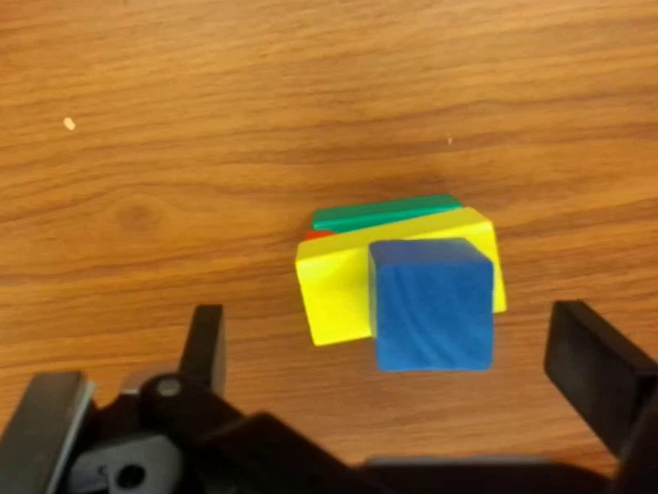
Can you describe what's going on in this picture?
A small group of brightly coloured blocks sits on a wood-grain surface, with blue, yellow and green ones showing and a sliver of red peeking out. Dark gripper parts reach in from the bottom corners, on either side of the blocks.
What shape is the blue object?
Roughly a cube
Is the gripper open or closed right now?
The gripper is open, with its fingers spread apart.
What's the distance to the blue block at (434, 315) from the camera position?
172 mm
